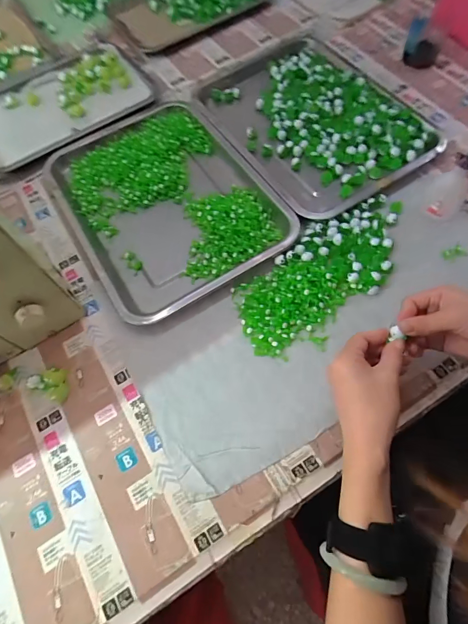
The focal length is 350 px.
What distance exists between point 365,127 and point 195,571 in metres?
0.61

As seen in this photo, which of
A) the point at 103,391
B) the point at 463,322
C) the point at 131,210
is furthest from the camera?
the point at 131,210

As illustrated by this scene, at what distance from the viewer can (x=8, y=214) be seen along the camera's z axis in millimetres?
541

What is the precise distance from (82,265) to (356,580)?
45.8 cm

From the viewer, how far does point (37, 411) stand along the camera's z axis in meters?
0.40

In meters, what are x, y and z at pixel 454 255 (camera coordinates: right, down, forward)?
(0.284, -0.072, 0.453)

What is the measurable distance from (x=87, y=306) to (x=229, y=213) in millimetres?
227

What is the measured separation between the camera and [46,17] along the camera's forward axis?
785 millimetres

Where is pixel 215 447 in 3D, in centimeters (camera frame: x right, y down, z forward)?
(-1.9, 14.2, 36.9)

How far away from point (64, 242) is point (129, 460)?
1.043 feet

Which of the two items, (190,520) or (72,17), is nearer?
(190,520)

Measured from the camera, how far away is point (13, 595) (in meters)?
0.33

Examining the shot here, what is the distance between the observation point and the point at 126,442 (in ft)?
1.25

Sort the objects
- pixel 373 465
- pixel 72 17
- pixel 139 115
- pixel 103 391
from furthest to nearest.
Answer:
pixel 72 17 > pixel 139 115 > pixel 103 391 > pixel 373 465

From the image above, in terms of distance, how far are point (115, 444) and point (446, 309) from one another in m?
0.37

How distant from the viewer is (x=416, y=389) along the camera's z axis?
0.39 meters

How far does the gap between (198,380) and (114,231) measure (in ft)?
0.84

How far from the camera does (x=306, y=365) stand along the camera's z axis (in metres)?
0.40

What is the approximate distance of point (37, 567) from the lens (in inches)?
13.19

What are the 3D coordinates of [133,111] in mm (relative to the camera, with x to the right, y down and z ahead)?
(-168, -333, 585)

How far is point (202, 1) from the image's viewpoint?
727mm

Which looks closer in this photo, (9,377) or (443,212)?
(9,377)

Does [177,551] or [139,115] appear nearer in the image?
[177,551]
